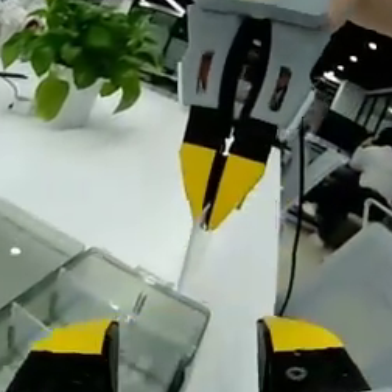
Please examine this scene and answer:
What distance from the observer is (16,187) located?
388mm

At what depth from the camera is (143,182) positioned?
1.957 feet

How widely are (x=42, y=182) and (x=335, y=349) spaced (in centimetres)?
43.8

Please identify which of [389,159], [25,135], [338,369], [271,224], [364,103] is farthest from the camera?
[364,103]

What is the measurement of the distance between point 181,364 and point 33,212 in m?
0.261

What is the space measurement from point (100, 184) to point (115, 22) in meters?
0.352

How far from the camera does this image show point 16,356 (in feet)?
0.634

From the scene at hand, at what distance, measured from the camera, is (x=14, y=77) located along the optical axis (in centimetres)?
88.6

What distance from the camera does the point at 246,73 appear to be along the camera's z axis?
0.619 feet

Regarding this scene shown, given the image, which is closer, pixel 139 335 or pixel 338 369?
pixel 338 369

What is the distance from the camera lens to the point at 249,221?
0.635 m

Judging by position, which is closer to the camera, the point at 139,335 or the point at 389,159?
the point at 139,335

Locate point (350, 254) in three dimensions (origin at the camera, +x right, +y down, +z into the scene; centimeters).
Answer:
(19.0, 7.3, 36.9)

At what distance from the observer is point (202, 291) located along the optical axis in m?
0.371

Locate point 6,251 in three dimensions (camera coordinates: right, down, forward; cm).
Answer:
(-16.3, 5.0, 24.9)

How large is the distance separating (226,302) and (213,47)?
0.286 meters

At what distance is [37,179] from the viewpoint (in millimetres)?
434

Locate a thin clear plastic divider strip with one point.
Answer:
[190, 257]
